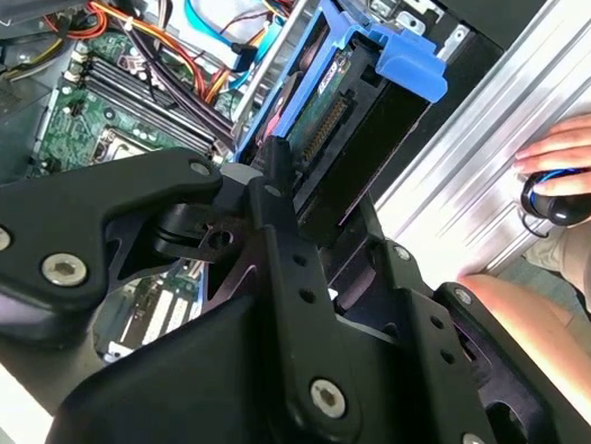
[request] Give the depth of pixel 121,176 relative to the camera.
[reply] About 92 mm.
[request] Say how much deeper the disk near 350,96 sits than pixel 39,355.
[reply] About 65 mm.
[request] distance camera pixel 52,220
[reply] About 73 mm.
